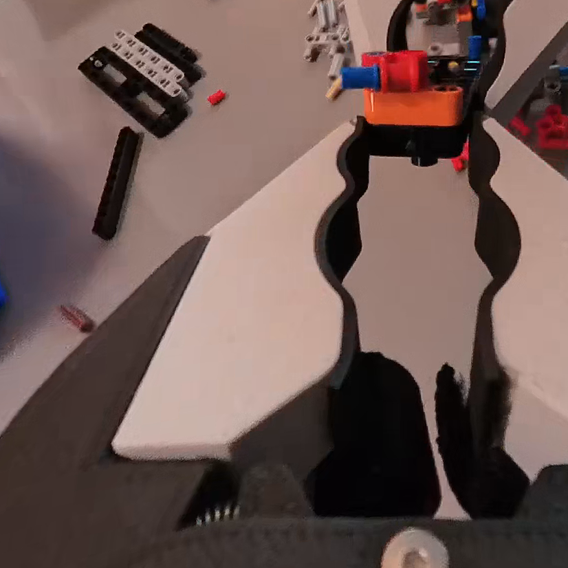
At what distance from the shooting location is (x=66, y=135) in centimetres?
38.0

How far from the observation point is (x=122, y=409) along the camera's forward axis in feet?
0.253

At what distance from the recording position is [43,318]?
32.2cm

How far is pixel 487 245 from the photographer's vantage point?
0.329ft

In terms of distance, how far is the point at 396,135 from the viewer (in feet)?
0.407

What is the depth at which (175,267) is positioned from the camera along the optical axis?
0.312ft

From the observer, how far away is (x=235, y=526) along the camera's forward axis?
0.060 m

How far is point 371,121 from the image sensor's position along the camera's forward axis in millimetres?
122

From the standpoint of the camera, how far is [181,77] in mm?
348
